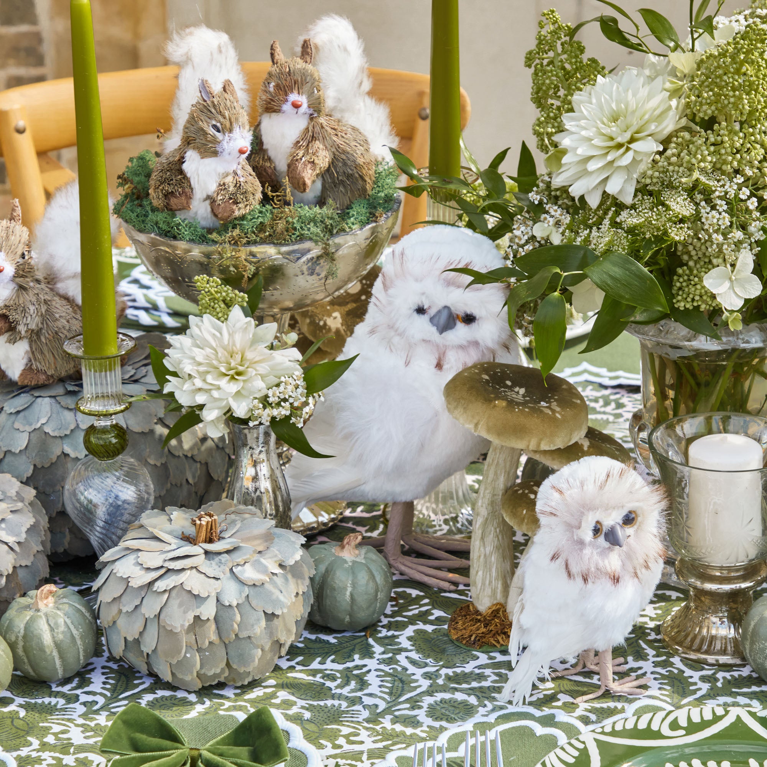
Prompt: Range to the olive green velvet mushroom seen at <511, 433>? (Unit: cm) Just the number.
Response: 115

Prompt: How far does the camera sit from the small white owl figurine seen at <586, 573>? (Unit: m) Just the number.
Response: 1.12

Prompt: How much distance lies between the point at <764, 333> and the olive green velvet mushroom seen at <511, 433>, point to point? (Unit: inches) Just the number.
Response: 10

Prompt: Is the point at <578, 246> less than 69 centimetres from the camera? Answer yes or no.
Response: no

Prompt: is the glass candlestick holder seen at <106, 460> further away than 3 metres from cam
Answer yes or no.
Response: no

